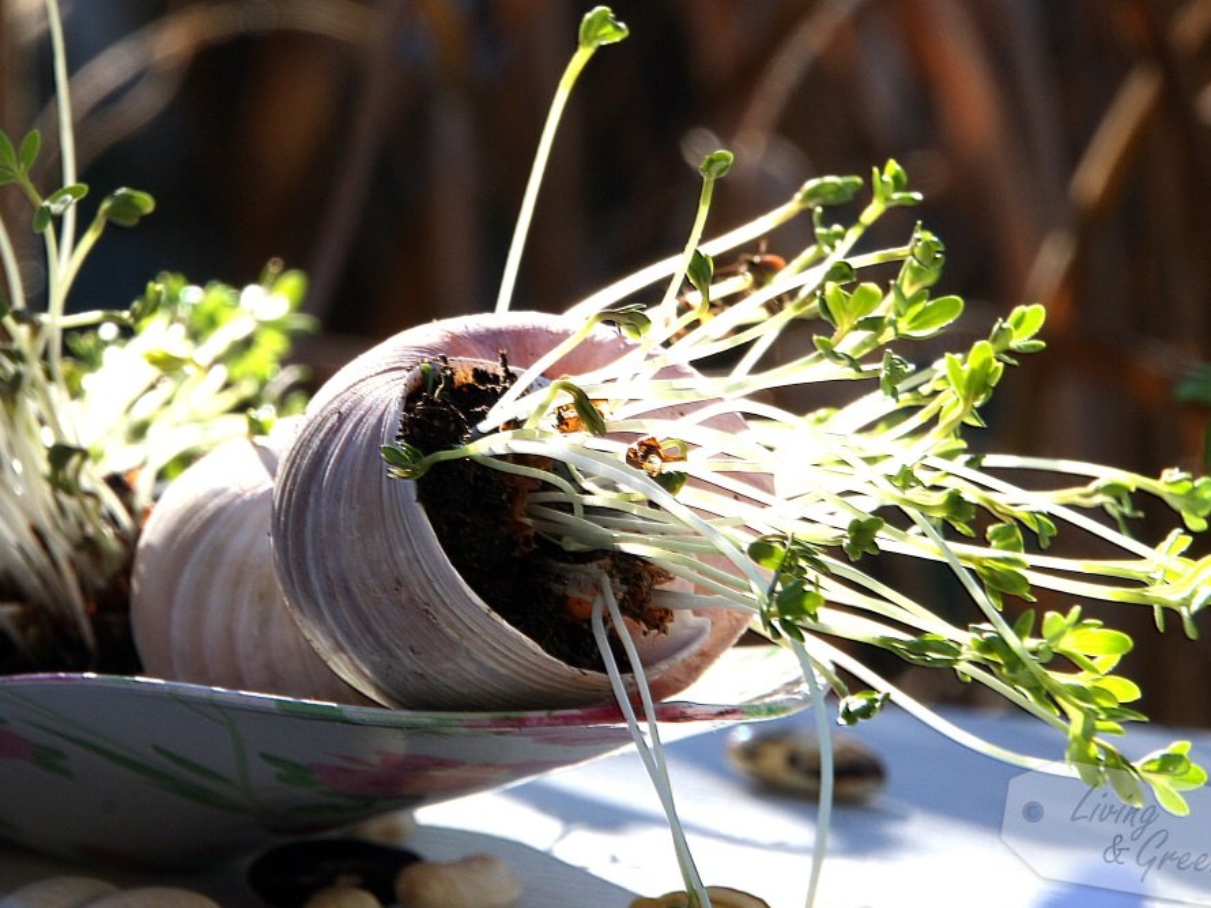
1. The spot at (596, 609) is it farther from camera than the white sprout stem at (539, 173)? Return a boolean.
false
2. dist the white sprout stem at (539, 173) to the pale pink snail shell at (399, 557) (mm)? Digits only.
35
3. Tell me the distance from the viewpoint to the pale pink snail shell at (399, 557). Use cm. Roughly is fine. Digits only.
13
